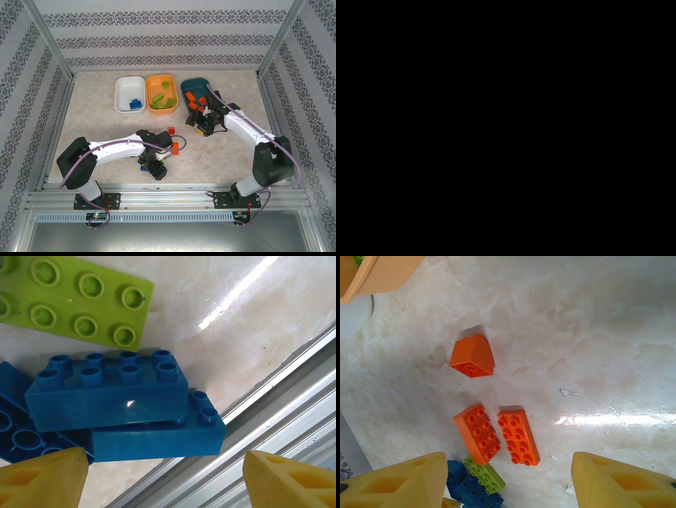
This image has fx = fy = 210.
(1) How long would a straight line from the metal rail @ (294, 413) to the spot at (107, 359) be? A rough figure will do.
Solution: 14 cm
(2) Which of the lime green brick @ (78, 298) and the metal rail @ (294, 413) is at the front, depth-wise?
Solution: the lime green brick
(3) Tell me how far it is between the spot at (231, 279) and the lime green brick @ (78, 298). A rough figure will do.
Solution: 7 cm
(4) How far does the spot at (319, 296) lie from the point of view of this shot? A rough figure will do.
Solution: 11 cm
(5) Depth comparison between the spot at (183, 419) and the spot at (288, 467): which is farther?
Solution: the spot at (183, 419)
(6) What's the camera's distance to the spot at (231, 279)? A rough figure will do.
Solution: 10 cm
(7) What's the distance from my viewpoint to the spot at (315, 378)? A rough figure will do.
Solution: 14 cm
